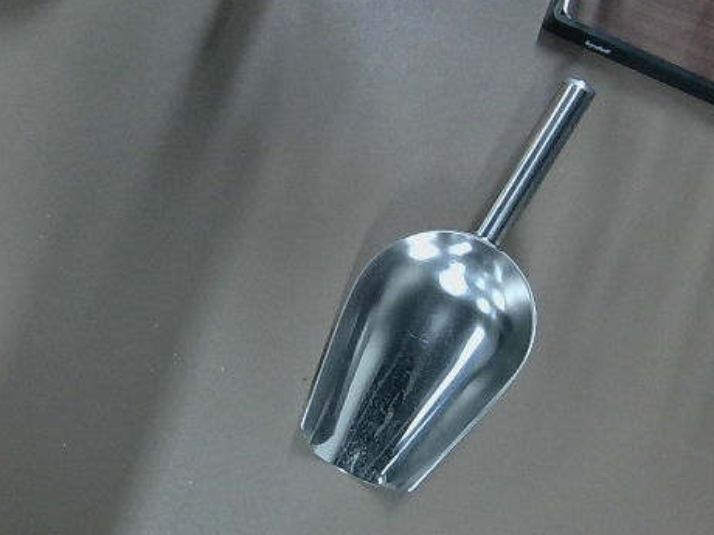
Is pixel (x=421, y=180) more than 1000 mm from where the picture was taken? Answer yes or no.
No
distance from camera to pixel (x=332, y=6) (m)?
0.409 m
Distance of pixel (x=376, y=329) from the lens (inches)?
15.0 in
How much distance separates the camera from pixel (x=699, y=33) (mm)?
429 mm
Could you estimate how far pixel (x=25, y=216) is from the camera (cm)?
38.3 cm
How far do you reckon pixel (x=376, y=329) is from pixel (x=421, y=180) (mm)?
92 mm
